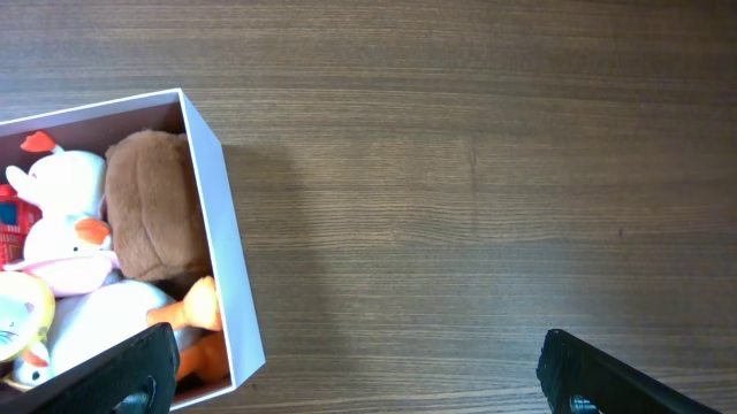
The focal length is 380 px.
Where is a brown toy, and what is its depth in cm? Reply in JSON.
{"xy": [152, 200], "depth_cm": 23.3}
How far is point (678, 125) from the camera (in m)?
0.371
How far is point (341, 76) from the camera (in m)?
0.356
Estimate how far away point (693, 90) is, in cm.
38.3
